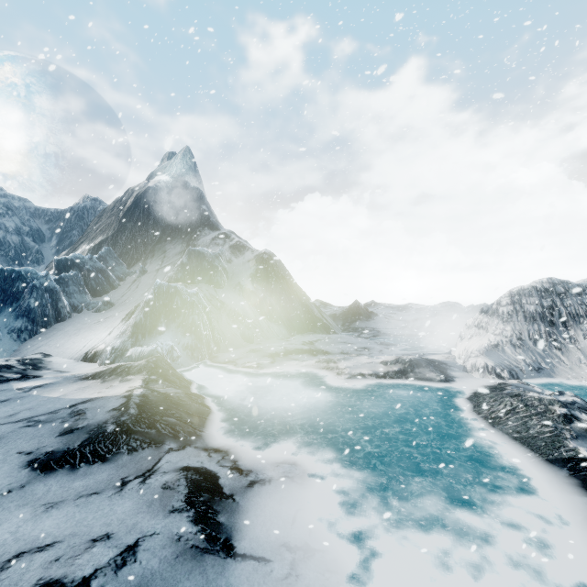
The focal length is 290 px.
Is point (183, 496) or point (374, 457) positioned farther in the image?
point (374, 457)

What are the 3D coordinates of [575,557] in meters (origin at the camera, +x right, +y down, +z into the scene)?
(4.59, 4.29, 4.77)

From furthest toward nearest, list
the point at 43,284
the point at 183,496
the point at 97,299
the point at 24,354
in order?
the point at 97,299 > the point at 43,284 > the point at 24,354 > the point at 183,496

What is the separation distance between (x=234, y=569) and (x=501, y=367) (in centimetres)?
1529

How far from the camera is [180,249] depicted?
4131cm

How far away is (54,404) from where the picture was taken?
11414 mm

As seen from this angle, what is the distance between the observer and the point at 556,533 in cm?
526

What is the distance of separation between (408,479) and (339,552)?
2.95m

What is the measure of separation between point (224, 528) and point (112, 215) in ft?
164

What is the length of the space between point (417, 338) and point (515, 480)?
25280mm

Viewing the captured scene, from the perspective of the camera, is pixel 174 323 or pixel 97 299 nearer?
pixel 174 323

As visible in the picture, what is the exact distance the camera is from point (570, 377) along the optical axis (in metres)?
14.2

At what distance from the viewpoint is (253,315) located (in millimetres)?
29234

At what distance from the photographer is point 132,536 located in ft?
15.8

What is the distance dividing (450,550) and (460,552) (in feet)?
0.51

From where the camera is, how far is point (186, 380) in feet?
49.3

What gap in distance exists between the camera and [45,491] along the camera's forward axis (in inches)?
248

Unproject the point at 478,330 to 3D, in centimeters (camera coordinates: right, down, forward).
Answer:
(1182, 238, 1877)

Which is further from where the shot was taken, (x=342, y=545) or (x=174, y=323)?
(x=174, y=323)

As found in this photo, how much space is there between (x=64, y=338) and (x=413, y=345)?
2952 cm

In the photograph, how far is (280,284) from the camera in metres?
34.8

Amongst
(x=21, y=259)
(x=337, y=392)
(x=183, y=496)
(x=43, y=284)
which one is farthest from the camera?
(x=21, y=259)

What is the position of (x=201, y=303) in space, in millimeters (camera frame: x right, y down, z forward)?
(-7994, 835, 25453)
